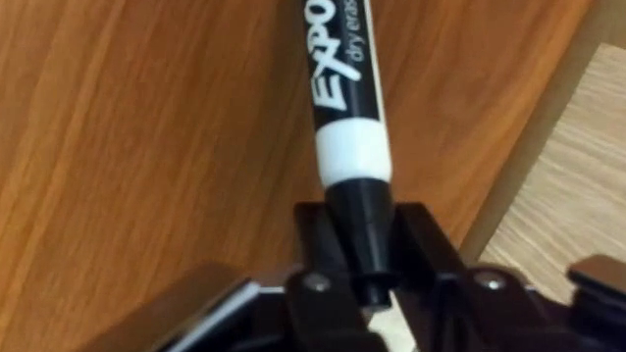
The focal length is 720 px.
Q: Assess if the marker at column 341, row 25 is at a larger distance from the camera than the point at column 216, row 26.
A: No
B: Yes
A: A: No
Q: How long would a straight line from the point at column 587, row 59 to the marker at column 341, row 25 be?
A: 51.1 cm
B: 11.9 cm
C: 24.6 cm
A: B: 11.9 cm
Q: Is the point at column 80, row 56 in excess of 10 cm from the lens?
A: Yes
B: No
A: A: Yes
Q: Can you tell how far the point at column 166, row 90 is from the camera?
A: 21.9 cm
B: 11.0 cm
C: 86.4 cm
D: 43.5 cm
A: A: 21.9 cm
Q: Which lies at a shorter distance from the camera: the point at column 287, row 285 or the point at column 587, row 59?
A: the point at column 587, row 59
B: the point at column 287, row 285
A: B: the point at column 287, row 285
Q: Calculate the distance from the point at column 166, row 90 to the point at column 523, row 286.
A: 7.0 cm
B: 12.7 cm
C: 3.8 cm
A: B: 12.7 cm
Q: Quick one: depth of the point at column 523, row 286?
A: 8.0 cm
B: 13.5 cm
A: B: 13.5 cm
